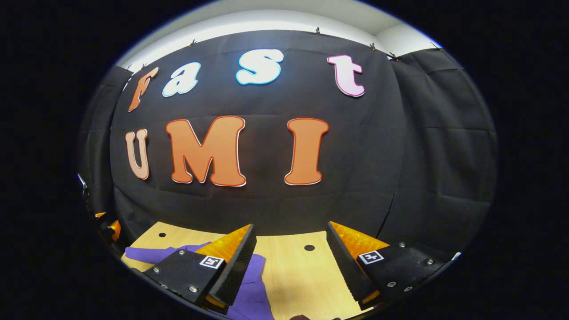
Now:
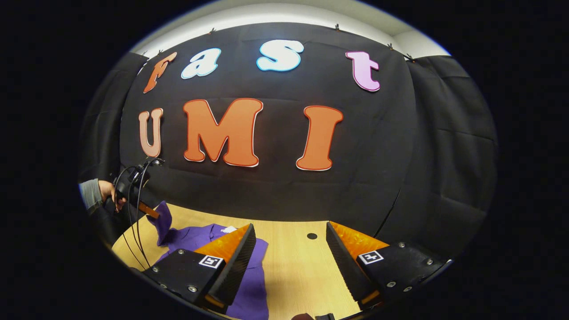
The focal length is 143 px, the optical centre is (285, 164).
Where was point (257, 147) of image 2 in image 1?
[243, 166]
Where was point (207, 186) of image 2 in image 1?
[198, 207]
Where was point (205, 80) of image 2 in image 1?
[185, 97]
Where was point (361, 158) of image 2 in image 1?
[351, 166]
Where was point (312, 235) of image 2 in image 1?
[309, 247]
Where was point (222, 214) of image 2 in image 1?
[216, 231]
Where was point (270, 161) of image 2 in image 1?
[258, 179]
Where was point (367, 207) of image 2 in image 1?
[362, 214]
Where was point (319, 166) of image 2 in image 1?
[309, 180]
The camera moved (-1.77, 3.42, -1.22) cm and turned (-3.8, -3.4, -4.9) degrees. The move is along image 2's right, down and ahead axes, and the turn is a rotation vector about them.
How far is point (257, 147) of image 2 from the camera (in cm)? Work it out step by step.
Match in image 1: (243, 166)
Lens distortion: small
With the camera's turn undone = (243, 166) rotated by (3.8, 3.4, 4.9) degrees = (252, 153)
Shift in y = 153 - 147 = 6 px, too small to triangulate
Depth by eye ~ 54.3 cm
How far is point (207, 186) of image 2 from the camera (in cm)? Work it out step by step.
Match in image 1: (198, 207)
Lens distortion: too large to triangulate
Depth by eye ~ 61.2 cm
